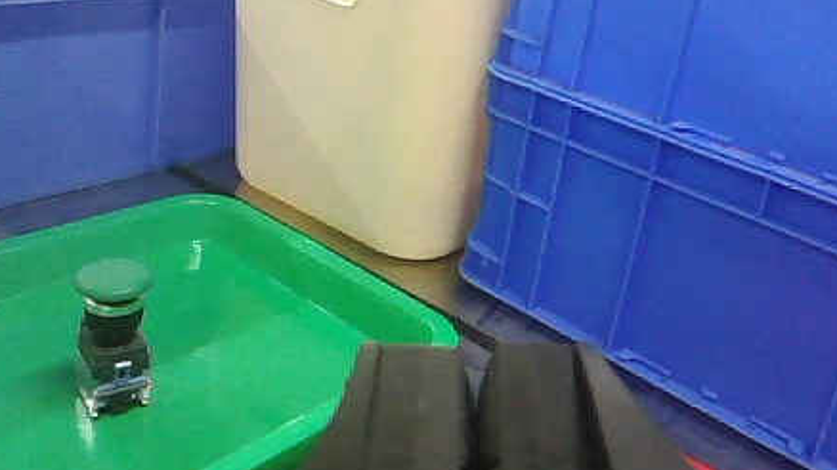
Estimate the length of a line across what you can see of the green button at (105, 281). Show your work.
Physical size ≈ 3.6 cm
Opposite edges: (75, 281), (151, 281)
Apparent size = 151 - 75 = 76 px
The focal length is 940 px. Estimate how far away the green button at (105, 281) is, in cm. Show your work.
Distance = focal length × physical size / apparent size = 940 × 3.6 / 76 = 44.5 cm
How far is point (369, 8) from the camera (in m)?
0.64
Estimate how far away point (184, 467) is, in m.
0.47
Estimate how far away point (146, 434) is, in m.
0.49
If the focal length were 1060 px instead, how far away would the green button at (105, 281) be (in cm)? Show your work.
Distance = focal length × physical size / apparent size = 1060 × 3.6 / 76 = 50.2 cm
